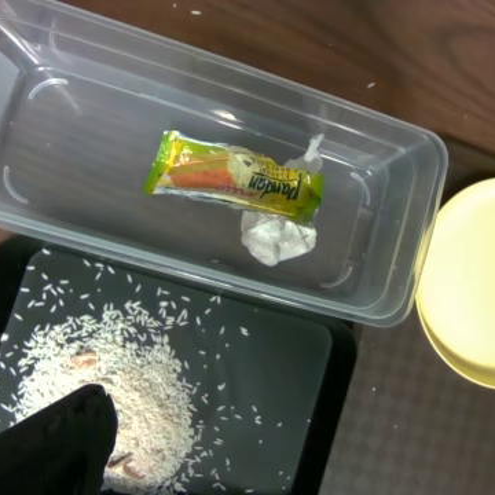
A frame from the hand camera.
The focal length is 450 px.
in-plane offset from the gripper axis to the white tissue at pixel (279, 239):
left by 1.9 cm and down by 7.3 cm
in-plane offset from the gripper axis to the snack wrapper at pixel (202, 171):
left by 7.8 cm and down by 2.5 cm
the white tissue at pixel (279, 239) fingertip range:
25.2 cm
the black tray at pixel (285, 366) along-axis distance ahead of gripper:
22.3 cm
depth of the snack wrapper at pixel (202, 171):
34.0 cm
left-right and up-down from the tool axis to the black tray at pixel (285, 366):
left by 1.7 cm and down by 18.2 cm
